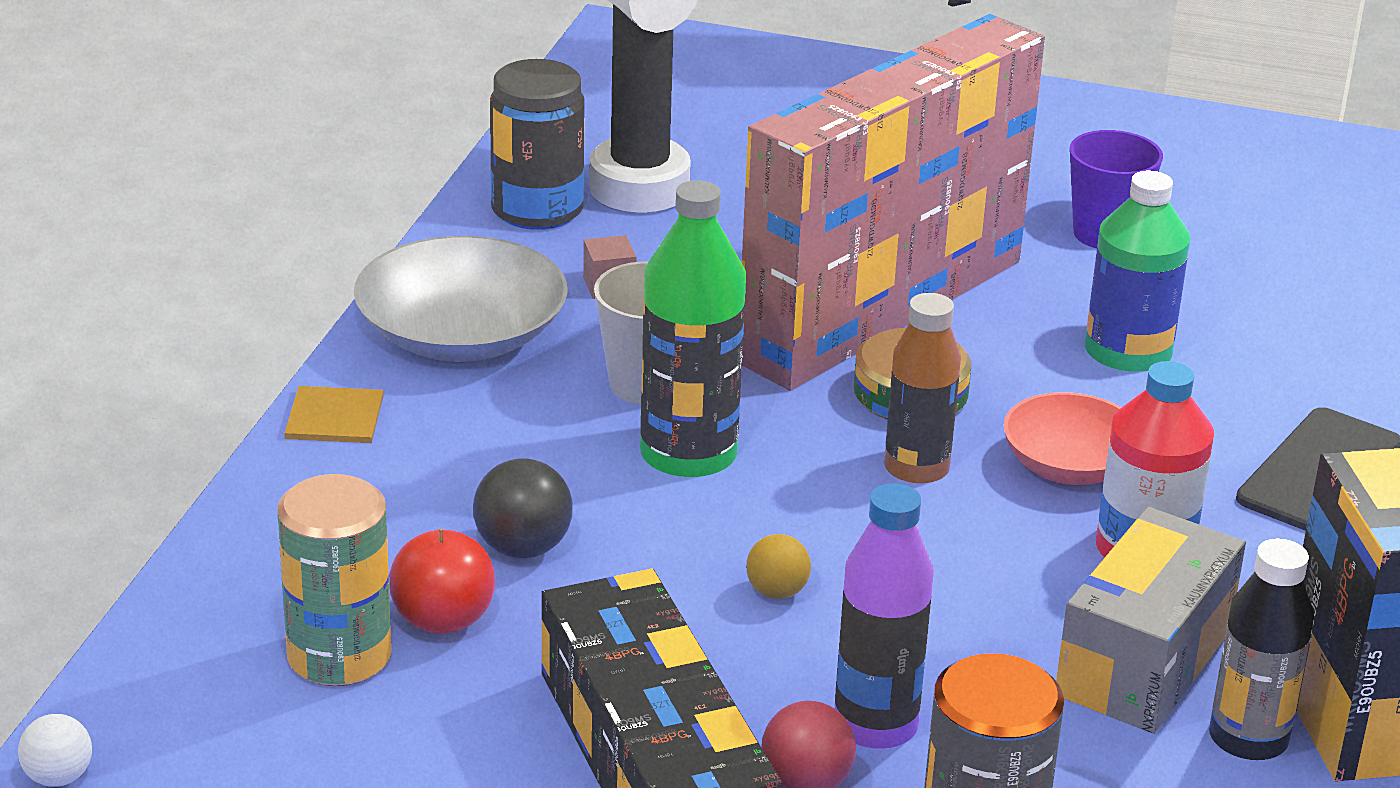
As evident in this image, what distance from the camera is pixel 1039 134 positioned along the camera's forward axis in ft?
7.718

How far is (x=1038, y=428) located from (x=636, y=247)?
39.5cm

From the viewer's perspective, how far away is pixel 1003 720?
151.5 cm

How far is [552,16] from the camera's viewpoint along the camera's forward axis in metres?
4.387

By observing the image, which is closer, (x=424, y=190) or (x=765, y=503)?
(x=765, y=503)

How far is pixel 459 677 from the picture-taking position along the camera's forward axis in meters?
1.704

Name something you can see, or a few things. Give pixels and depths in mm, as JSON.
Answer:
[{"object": "bowl", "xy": [1062, 436], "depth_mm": 1946}, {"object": "ball", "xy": [810, 745], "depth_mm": 1586}]

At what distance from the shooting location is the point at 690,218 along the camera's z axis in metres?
1.809

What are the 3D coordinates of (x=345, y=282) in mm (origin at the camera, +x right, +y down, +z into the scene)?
(-482, -152, 3663)

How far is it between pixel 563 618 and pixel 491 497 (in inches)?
6.08

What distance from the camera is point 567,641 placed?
163.4cm

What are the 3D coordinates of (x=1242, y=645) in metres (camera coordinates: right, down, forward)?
(0.327, 0.152, 1.624)

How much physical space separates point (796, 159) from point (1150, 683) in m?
0.464

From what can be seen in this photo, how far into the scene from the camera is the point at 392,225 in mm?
3798

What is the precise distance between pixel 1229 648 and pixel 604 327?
0.539 meters

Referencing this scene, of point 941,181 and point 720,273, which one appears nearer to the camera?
point 720,273

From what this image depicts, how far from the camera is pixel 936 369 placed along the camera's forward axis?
6.068 feet

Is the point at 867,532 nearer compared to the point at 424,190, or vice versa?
the point at 867,532
